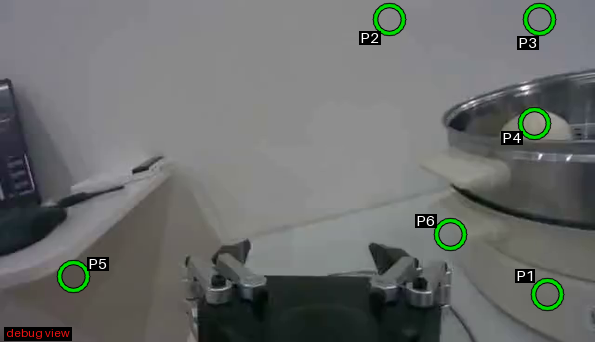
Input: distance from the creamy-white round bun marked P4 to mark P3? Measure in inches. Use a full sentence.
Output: A string stretched from the creamy-white round bun marked P4 to mark P3 would measure 12.5 inches.
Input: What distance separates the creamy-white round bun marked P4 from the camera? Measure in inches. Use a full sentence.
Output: From the lens, the creamy-white round bun marked P4 is about 14.9 inches away.
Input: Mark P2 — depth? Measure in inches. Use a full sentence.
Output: In this image, the depth of mark P2 is roughly 22.2 inches.
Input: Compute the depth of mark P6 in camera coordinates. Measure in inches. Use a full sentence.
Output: Seen from the camera, mark P6 lies at a depth of 20.3 inches.
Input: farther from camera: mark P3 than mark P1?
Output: yes
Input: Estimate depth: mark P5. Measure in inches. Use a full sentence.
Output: Measured from the camera, mark P5 is 29.8 inches away.
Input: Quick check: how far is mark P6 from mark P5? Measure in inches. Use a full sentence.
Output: The straight-line distance between mark P6 and mark P5 is 33.9 inches.
